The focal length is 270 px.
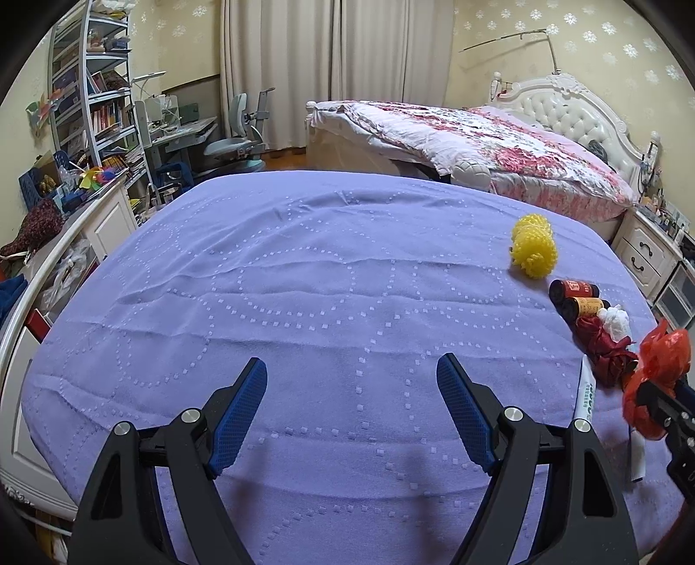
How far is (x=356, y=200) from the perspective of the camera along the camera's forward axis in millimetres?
325

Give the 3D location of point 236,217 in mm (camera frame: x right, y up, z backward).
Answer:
(-140, 91, -295)

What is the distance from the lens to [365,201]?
325 mm

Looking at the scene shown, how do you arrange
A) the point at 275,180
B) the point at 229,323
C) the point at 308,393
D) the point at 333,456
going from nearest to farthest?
1. the point at 333,456
2. the point at 308,393
3. the point at 229,323
4. the point at 275,180

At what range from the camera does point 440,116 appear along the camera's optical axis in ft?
3.865

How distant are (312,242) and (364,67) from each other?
2.838 m

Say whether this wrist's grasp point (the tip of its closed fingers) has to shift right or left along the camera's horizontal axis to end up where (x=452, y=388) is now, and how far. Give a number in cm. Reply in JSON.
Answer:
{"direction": "right", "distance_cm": 4.0}

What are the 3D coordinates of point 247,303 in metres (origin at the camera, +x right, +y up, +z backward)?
(-0.080, -0.009, -0.196)

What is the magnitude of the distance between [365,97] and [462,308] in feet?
9.494

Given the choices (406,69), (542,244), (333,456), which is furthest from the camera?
(406,69)

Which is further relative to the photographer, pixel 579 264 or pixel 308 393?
pixel 579 264

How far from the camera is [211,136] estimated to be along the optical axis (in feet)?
6.209

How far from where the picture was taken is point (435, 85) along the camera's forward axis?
2.294 meters

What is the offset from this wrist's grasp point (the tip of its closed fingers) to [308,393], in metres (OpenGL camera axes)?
(-0.025, -0.025, -0.017)

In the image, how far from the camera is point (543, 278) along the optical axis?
22.9cm

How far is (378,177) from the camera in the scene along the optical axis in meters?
0.388

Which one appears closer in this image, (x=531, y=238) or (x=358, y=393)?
(x=358, y=393)

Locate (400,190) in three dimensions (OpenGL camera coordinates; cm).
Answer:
(6.7, 13.9, -34.2)

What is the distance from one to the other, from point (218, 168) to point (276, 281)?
7.645 ft

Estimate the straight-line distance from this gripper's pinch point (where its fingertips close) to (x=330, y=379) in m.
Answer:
0.032

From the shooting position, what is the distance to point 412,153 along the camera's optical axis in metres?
0.639

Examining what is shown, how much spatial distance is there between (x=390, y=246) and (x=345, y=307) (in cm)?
9.0

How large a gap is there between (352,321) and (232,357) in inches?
3.42

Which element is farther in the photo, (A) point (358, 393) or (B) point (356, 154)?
(B) point (356, 154)

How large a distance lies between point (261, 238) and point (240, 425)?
21.0 centimetres

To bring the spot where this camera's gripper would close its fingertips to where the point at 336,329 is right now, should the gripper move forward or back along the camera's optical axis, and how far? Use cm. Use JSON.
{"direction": "forward", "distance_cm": 5.1}

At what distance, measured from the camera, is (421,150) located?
60.0 cm
